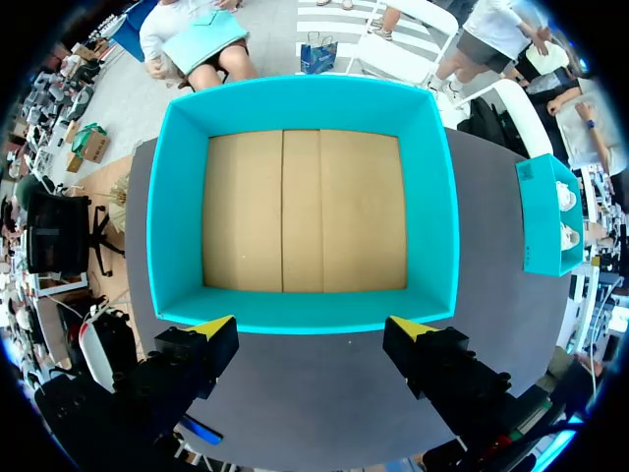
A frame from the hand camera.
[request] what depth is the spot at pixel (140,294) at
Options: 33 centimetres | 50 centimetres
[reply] 33 centimetres
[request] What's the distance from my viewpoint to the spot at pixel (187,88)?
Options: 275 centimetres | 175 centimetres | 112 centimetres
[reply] 112 centimetres
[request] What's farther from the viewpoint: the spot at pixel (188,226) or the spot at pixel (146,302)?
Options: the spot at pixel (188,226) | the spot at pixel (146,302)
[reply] the spot at pixel (146,302)
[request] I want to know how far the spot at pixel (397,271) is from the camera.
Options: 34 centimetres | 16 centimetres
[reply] 34 centimetres
